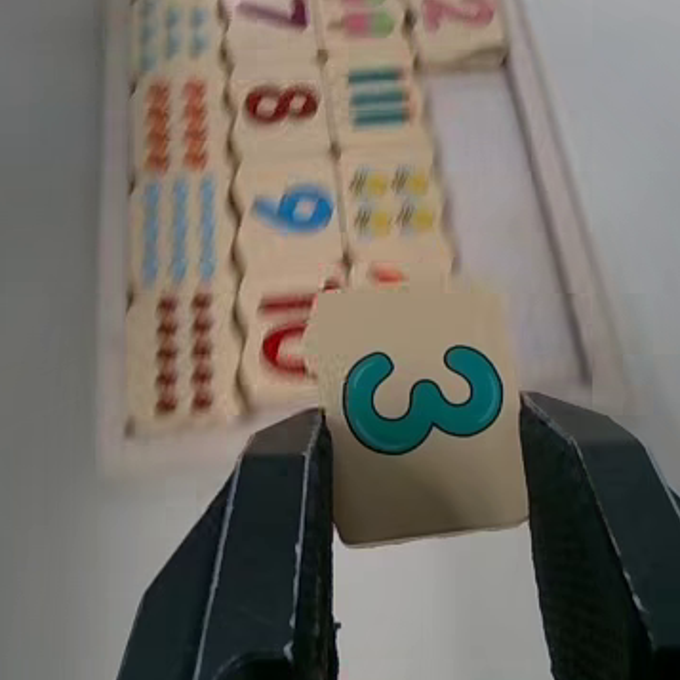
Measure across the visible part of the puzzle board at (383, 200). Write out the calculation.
Real size ≈ 12.8 cm
Endpoints: (103, 200), (574, 200)
Size in the image = 574 − 103 = 471 px
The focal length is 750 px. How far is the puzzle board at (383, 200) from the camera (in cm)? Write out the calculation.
Depth = focal length × real size / size in the image = 750 × 12.8 / 471 = 20.4 cm
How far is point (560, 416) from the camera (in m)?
0.092
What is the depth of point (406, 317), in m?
0.100
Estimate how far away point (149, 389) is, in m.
0.181
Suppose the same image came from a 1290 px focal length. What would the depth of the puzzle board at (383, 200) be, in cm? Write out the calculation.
Depth = focal length × real size / size in the image = 1290 × 12.8 / 471 = 35.1 cm
